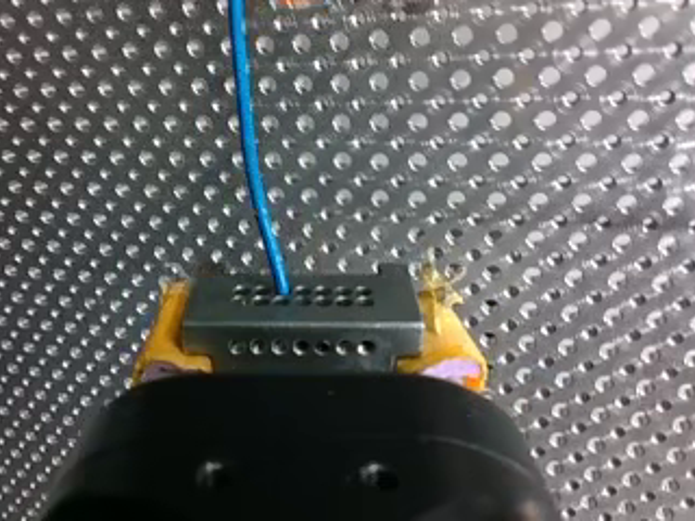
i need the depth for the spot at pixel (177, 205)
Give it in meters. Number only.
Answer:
0.418
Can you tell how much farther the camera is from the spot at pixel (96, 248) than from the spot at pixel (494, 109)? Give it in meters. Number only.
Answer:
0.099
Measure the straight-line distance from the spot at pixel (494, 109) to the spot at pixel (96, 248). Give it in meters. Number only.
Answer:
0.279
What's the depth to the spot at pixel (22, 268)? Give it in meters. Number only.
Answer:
0.472
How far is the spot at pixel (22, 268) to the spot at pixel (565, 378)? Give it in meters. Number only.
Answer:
0.382
